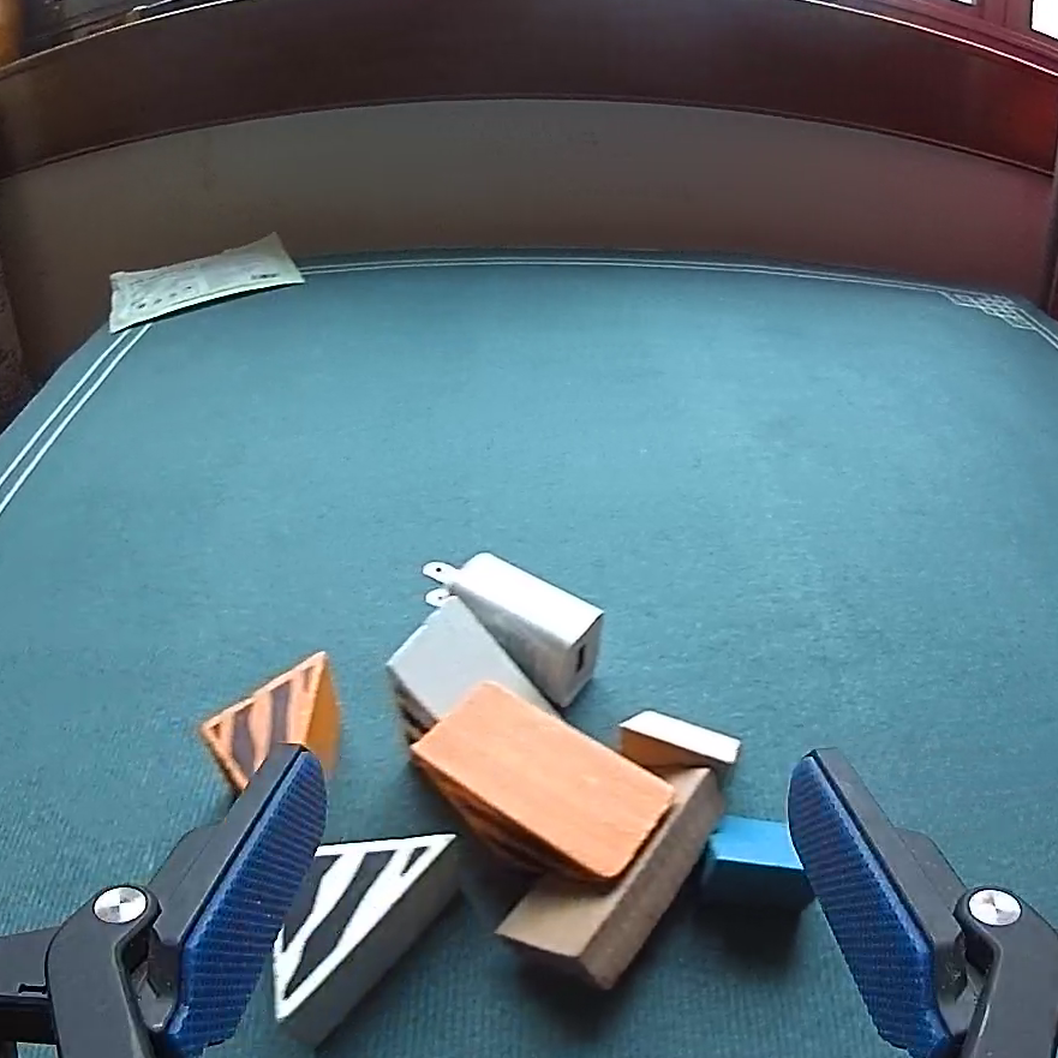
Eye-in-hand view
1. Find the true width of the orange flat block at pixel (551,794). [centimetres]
3.3
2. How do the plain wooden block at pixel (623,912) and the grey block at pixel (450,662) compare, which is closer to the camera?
plain wooden block
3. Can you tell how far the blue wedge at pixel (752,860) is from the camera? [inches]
6.0
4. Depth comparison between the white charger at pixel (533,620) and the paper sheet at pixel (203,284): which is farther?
paper sheet
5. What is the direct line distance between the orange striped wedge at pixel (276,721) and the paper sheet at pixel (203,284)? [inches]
16.9
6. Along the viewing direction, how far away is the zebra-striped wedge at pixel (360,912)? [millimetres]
138
